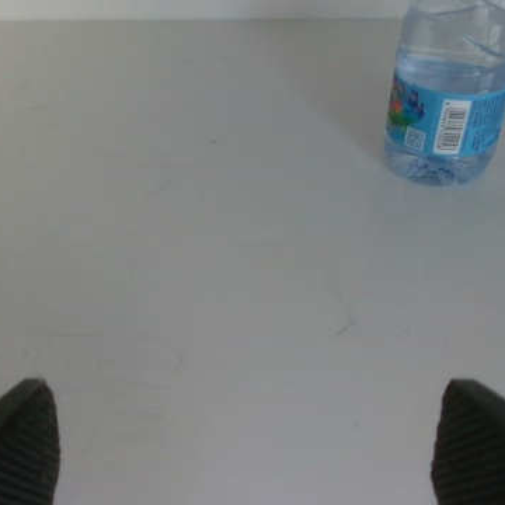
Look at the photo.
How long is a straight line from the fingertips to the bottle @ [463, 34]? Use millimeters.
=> 268
